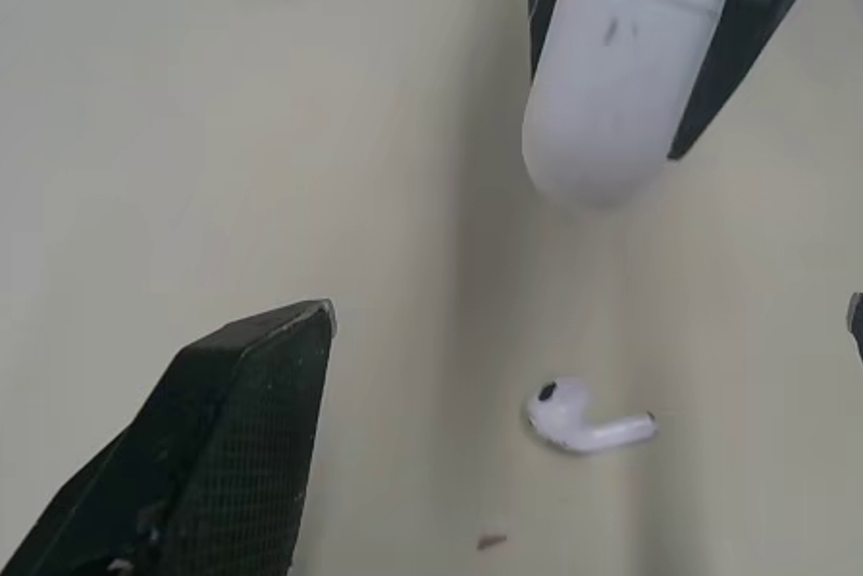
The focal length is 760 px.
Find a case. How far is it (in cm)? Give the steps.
Location: (627, 29)
Opposite edges: (552, 18), (697, 70)
Apparent size = sqrt((697 - 552)^2 + (70 - 18)^2) = 154 px
Physical size ≈ 1.9 cm
Distance from the camera = focal length * physical size / apparent size = 760 * 1.9 / 154 = 9.4 cm
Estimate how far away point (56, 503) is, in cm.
6.2
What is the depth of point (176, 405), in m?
0.069
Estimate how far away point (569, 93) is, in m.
0.092
